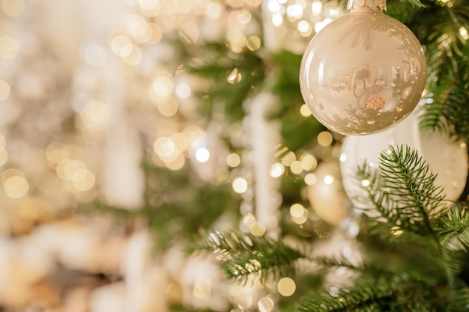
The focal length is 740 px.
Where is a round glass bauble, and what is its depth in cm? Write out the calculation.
Pixel: (362, 73)
Endpoints: (310, 109), (415, 37)
Span in pixels = √((415 - 310)² + (109 - 37)²) = 127 px
Physical span ≈ 8.3 cm
Depth = focal length × physical span / span in pixels = 740 × 8.3 / 127 = 48.4 cm
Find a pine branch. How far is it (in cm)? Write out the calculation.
Pixel: (252, 257)
Endpoints: (205, 247), (306, 259)
Span in pixels = √((306 - 205)² + (259 - 247)²) = 102 px
Physical span ≈ 8.3 cm
Depth = focal length × physical span / span in pixels = 740 × 8.3 / 102 = 60.2 cm
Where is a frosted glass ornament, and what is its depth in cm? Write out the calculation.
Pixel: (413, 138)
Endpoints: (342, 155), (466, 158)
Span in pixels = √((466 - 342)² + (158 - 155)²) = 124 px
Physical span ≈ 9.5 cm
Depth = focal length × physical span / span in pixels = 740 × 9.5 / 124 = 56.7 cm
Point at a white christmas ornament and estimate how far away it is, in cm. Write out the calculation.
Pixel: (328, 194)
Endpoints: (324, 161), (333, 224)
Span in pixels = √((333 - 324)² + (224 - 161)²) = 64 px
Physical span ≈ 6.5 cm
Depth = focal length × physical span / span in pixels = 740 × 6.5 / 64 = 75.2 cm
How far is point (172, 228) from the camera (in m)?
1.005
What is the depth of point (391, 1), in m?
0.587
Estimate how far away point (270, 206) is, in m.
0.849
